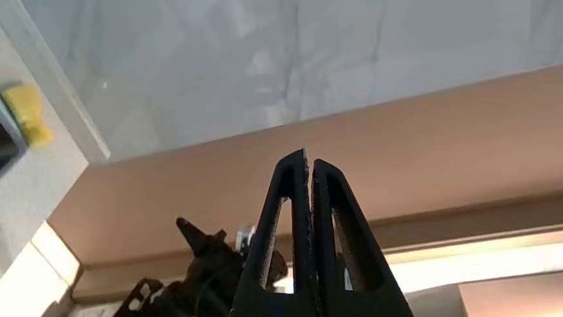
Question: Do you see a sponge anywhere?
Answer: Yes

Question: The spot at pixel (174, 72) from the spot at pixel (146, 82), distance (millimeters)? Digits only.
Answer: 56

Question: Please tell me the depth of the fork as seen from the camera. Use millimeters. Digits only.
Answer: Not visible

